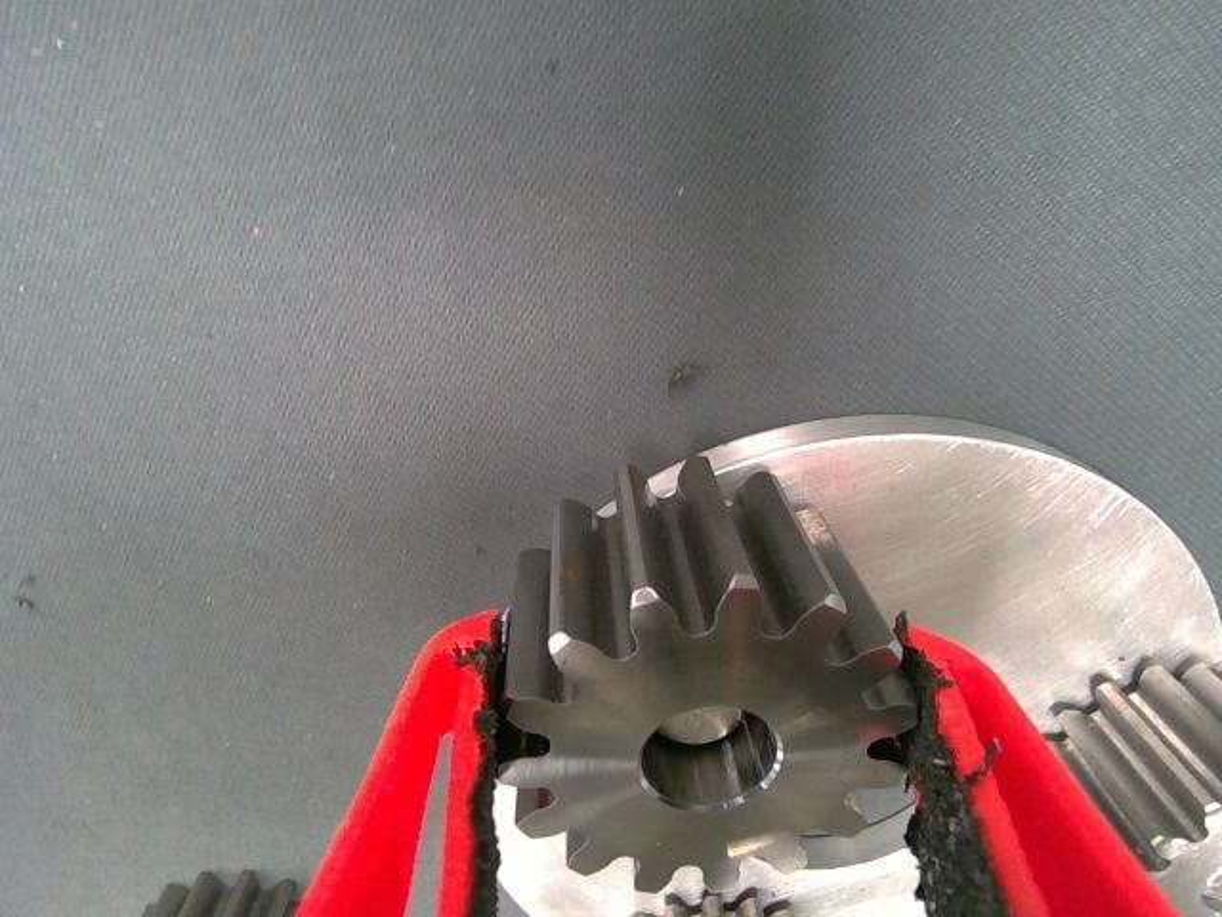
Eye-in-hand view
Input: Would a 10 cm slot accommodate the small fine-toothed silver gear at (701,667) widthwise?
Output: yes
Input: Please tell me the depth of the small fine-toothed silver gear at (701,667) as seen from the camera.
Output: approx. 7.8 cm
